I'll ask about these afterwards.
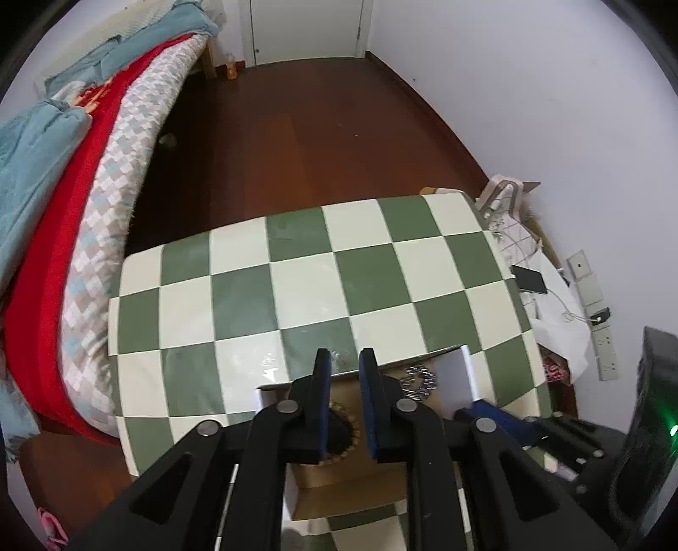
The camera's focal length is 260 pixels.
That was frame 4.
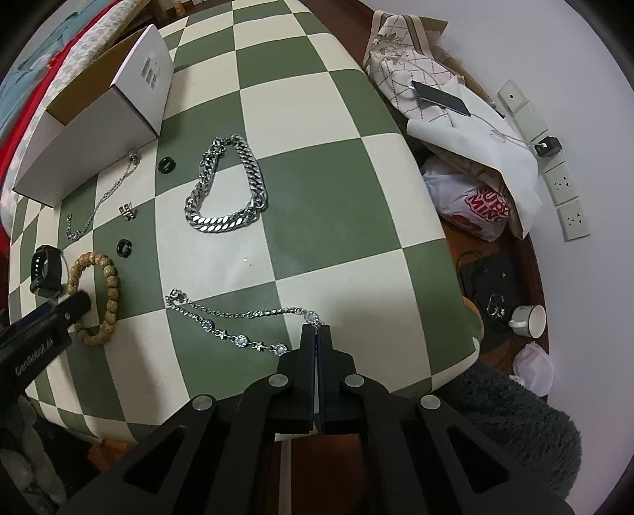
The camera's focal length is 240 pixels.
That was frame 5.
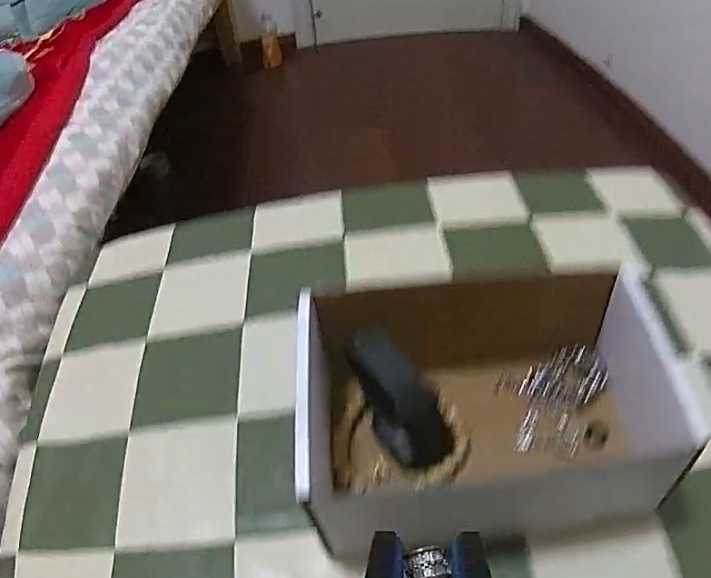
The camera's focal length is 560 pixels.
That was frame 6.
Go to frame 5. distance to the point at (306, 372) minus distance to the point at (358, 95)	-7cm.
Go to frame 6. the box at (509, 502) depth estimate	22cm.
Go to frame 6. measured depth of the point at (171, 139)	169cm.
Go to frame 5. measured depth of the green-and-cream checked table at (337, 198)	14cm.
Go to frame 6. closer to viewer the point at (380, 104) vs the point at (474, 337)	The point at (474, 337).
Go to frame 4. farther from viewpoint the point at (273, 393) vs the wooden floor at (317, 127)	The wooden floor at (317, 127).
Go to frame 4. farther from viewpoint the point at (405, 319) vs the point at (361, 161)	The point at (361, 161).
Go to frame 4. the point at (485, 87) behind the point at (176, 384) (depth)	46cm.
